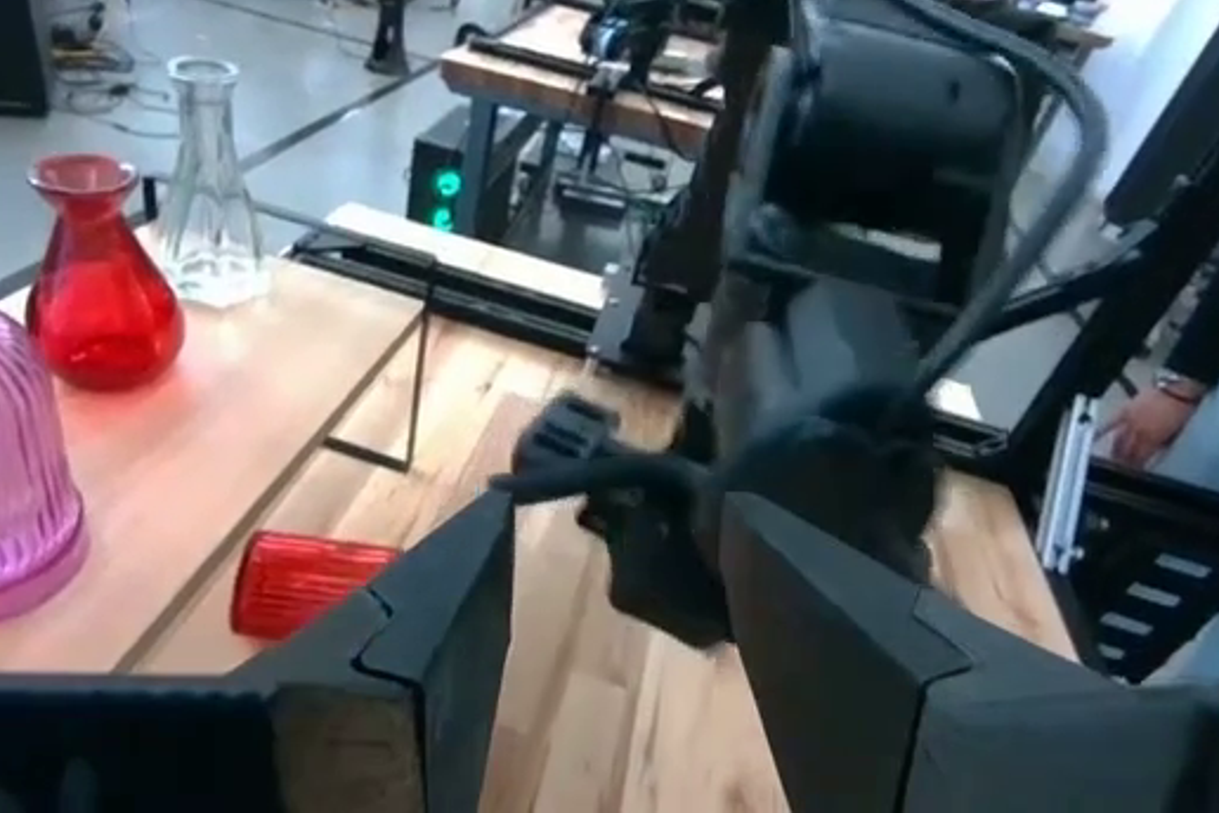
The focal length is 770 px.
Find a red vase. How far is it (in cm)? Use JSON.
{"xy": [100, 313], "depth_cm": 35.6}
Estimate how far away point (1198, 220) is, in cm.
57.6
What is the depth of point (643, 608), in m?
0.275
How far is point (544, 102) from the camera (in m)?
1.676
